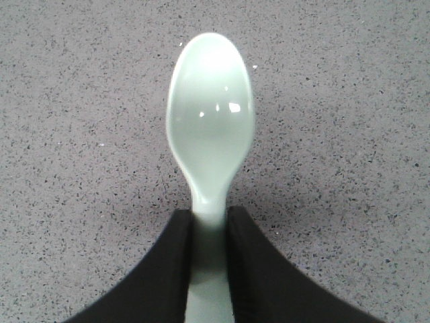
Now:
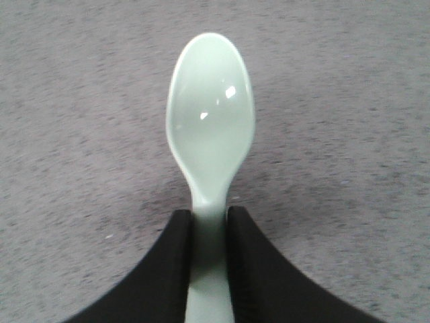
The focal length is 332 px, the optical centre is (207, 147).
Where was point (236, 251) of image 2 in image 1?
on the gripper
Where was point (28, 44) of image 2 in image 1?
out of view
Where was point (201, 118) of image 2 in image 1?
moved
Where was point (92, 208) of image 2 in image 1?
[289, 159]
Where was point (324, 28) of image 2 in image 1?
out of view
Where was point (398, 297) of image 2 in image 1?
out of view
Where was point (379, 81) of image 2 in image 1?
out of view
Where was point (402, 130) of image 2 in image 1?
out of view
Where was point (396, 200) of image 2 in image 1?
out of view
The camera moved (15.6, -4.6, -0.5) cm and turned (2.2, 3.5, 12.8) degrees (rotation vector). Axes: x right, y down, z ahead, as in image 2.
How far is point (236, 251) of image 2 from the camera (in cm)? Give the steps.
Match in image 1: it moves with the camera, so can't triangulate
Depth ≈ 9.4 cm
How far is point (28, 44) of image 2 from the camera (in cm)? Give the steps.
Match in image 1: out of view, so can't triangulate
Depth ≈ 34.6 cm
